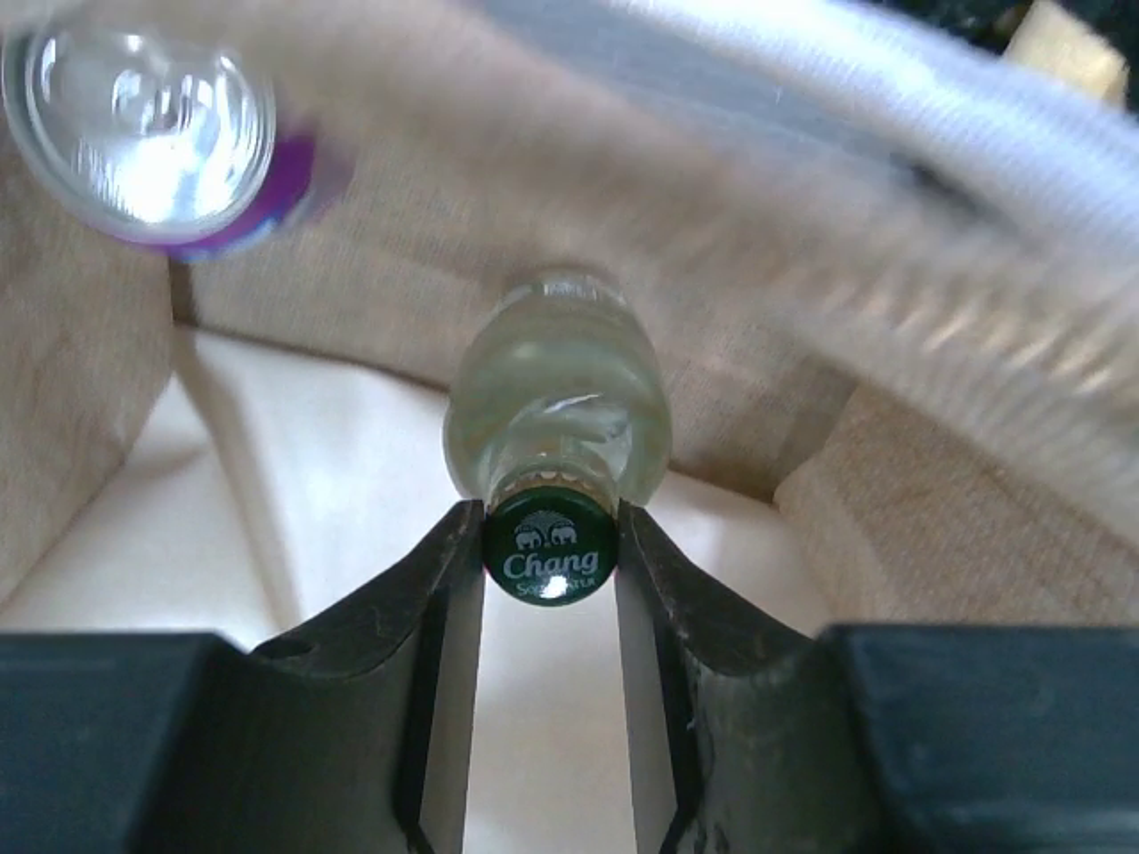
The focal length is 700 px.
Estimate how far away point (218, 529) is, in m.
0.229
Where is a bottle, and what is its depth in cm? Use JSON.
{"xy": [559, 426], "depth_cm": 17.0}
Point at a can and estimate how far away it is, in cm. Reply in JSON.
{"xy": [155, 137], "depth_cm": 15.3}
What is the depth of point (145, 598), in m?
0.195
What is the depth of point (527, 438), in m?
0.165
